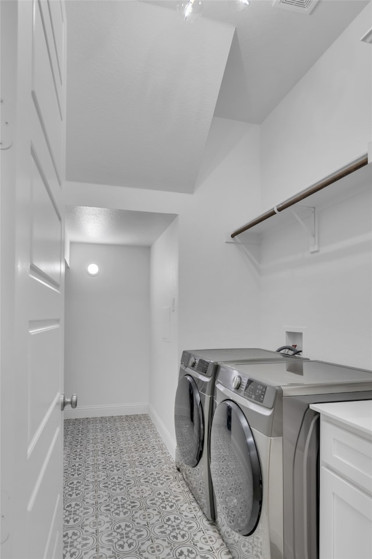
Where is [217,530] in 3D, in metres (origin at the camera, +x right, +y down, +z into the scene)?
(0.17, 1.34, 1.93)

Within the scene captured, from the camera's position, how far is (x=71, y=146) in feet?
7.97

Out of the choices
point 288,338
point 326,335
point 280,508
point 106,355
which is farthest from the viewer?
point 106,355

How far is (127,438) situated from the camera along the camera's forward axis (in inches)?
128

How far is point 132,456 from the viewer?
2855mm

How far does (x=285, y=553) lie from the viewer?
134 cm

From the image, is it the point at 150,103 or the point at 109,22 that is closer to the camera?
the point at 109,22

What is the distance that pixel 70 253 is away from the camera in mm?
3891

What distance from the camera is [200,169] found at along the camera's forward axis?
115 inches

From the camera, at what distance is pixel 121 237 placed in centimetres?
363

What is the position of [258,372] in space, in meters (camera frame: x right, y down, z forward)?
(0.34, 0.43, 1.67)

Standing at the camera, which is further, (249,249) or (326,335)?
(249,249)

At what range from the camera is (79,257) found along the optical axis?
12.9 ft

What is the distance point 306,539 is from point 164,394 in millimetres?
2028

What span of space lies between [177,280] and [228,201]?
30.8 inches

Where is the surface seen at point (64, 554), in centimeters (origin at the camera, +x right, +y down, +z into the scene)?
(-58, 132, 173)

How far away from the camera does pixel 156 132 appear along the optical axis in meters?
2.45

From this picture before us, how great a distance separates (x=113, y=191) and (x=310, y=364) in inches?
73.0

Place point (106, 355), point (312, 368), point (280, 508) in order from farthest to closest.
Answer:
point (106, 355) → point (312, 368) → point (280, 508)

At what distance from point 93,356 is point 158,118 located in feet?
8.45

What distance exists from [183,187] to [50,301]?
2033mm

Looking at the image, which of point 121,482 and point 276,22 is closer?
point 276,22

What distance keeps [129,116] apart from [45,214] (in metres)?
1.70
